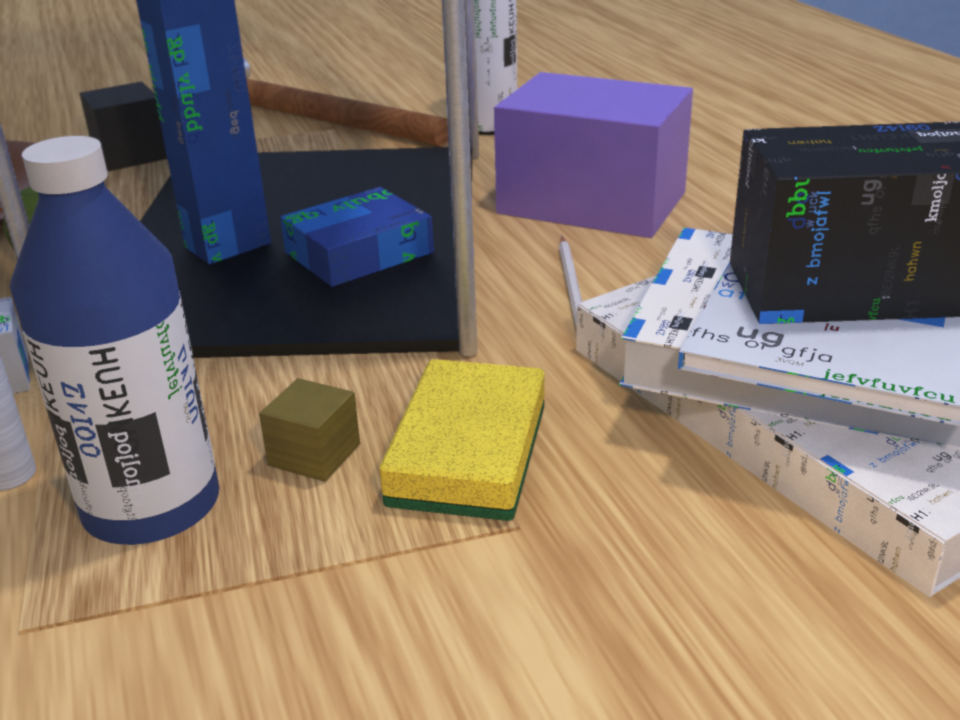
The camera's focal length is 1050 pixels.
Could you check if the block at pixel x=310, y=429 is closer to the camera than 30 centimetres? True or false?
False
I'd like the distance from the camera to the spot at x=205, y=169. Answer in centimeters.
~68.4 centimetres
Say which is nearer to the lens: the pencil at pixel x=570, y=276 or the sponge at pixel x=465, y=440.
The sponge
